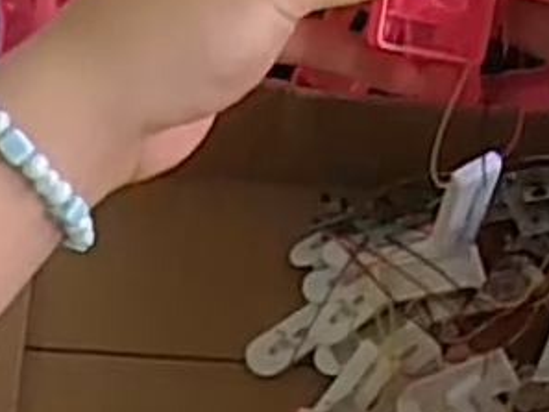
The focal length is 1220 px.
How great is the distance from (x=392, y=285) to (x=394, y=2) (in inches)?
8.75

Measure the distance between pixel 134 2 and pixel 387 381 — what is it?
0.987 ft

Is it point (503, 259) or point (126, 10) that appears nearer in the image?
point (126, 10)

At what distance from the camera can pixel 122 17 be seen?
0.33 metres

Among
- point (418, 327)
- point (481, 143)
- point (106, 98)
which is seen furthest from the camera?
point (418, 327)

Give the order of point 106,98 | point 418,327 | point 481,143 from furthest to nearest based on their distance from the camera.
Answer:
point 418,327 → point 481,143 → point 106,98

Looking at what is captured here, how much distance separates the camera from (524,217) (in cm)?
58.8

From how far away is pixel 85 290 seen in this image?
2.039ft

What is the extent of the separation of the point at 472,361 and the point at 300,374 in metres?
0.08

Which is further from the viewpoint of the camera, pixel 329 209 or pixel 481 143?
pixel 329 209

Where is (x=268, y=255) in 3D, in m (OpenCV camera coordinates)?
(-0.003, 0.026, 0.639)

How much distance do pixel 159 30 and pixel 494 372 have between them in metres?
0.31

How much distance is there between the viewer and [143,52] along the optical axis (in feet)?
1.08

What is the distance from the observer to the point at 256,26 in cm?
34.0

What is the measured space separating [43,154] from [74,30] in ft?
0.12

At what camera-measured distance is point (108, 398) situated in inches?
23.21

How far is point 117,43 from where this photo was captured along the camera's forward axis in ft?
1.08

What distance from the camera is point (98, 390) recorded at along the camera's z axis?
1.939ft

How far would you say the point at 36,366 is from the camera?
0.59 meters

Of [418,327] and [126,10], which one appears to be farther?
[418,327]

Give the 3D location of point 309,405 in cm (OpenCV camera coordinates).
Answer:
(1.7, 9.6, 58.7)

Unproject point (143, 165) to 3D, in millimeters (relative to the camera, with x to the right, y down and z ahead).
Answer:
(-38, -12, 358)

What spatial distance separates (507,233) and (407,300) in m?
0.06
